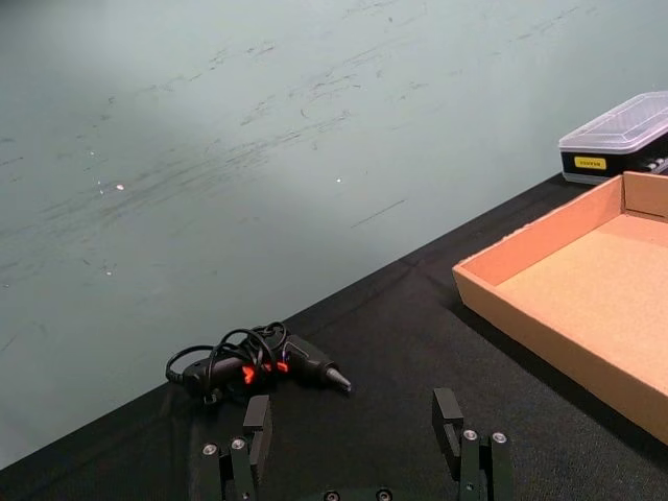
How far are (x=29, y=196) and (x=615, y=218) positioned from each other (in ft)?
2.443

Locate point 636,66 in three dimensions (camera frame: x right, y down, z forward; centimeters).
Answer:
(62.0, -36.7, 84.1)

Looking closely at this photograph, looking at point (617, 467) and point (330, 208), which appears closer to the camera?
point (617, 467)

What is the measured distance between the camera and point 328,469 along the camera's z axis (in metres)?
0.274

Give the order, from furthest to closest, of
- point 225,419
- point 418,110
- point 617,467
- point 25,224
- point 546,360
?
point 418,110 > point 25,224 > point 225,419 > point 546,360 > point 617,467

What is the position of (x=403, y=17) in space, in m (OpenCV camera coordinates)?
(0.111, -0.374, 0.672)

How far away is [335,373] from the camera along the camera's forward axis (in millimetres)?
334

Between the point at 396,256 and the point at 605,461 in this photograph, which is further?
the point at 396,256

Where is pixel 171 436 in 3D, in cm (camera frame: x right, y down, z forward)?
(-14.4, 16.9, 35.8)

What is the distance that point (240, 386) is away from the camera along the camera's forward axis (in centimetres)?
36.2

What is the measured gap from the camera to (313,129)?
26.92 inches

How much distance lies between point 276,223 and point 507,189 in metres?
0.480

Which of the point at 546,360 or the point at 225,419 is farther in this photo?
the point at 225,419

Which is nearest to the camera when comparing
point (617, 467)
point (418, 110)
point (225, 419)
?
point (617, 467)

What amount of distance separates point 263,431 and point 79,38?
2.041 ft

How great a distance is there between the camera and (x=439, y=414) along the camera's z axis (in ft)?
0.529

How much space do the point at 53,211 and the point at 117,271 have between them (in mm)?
127

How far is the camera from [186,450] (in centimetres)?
33.8

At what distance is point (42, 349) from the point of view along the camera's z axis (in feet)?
2.163

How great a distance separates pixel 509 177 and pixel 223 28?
1.959ft

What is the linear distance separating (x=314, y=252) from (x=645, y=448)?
22.84 inches

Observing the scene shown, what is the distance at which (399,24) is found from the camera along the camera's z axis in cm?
67.4

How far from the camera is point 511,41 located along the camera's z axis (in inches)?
29.19
